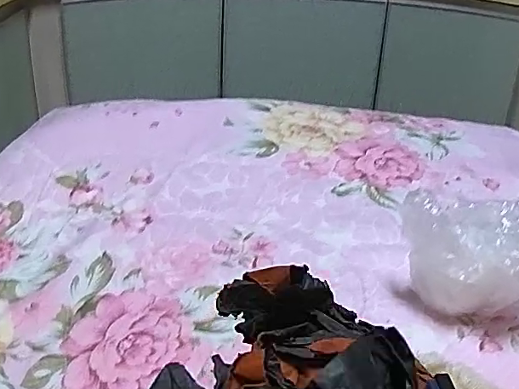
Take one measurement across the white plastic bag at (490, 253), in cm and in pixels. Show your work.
True size: about 7.1 cm
Edges: (475, 318), (503, 201)
Size in the image = sqrt((503 - 475)^2 + (318 - 201)^2) = 120 px
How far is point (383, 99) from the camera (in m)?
1.215
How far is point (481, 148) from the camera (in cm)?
49.8
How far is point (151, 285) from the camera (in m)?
0.305
